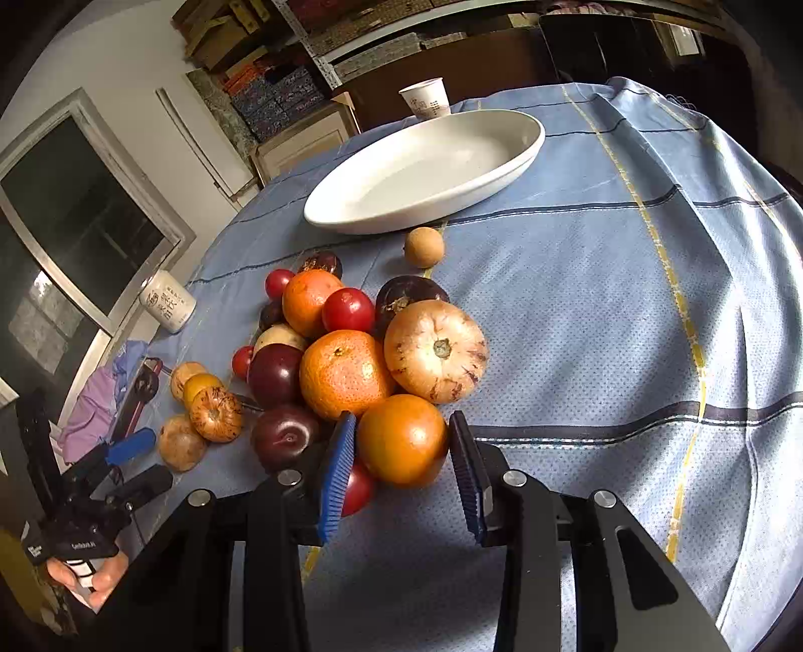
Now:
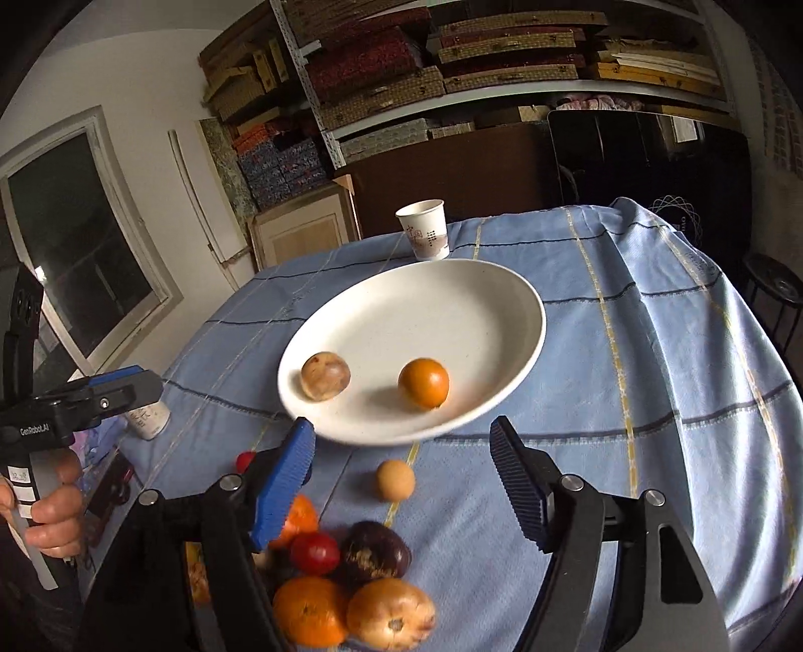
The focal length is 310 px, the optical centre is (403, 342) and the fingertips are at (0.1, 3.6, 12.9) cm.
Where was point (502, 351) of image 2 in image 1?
[509, 157]
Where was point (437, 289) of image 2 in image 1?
[445, 137]
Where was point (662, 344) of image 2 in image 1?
[655, 150]
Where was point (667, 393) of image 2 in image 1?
[666, 175]
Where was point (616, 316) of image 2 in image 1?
[612, 140]
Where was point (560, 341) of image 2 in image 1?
[563, 153]
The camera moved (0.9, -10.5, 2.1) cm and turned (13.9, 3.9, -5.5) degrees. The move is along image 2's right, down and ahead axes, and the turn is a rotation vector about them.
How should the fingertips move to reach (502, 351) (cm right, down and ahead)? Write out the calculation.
In image 1: (509, 157)
Lens distortion: too large to triangulate
Depth by eye ≈ 26.0 cm
Right of the camera ≈ 8.5 cm
Down from the camera ≈ 0.8 cm
Offset = (right, down, depth) − fingertips = (8.5, 0.8, 26.0) − (0.1, 3.6, 12.9) = (8.4, -2.8, 13.1) cm
Is that point where the fingertips would close? no
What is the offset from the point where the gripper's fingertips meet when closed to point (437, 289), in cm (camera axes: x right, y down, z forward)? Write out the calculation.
In image 1: (445, 137)
Lens distortion: too large to triangulate
Depth by eye ≈ 36.5 cm
Right of the camera = (x − centre x) × depth ÷ focal length = (437 − 403) × 36.5 ÷ 310 = 4.0 cm
Down from the camera = (y − centre y) × depth ÷ focal length = (289 − 342) × 36.5 ÷ 310 = -6.2 cm
Offset = (right, down, depth) − fingertips = (4.0, -6.2, 36.5) − (0.1, 3.6, 12.9) = (3.9, -9.8, 23.6) cm
Is that point where the fingertips would close? no
